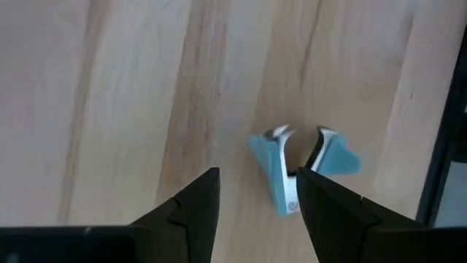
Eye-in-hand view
Query: How far does the light blue stapler remover at (331,161) lie from the point of view of this shot? (in inches) Round it. Just the number.
Result: 5
Query: The light blue stapler remover at (331,161), left of the hand or right of it?
Result: right
